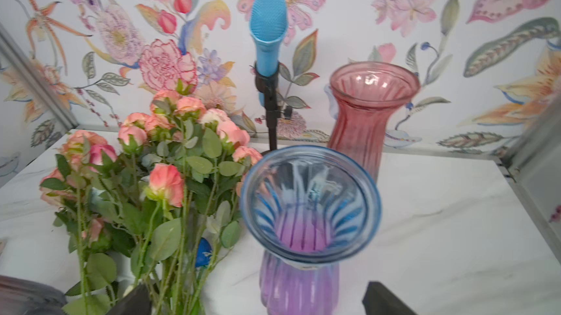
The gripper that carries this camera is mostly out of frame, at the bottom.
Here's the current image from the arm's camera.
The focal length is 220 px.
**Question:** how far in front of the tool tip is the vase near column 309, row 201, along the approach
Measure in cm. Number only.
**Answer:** 11

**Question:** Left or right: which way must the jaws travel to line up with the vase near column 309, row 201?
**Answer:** right

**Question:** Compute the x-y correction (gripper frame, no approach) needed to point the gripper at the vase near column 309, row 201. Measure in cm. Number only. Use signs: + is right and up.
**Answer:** 5, -2

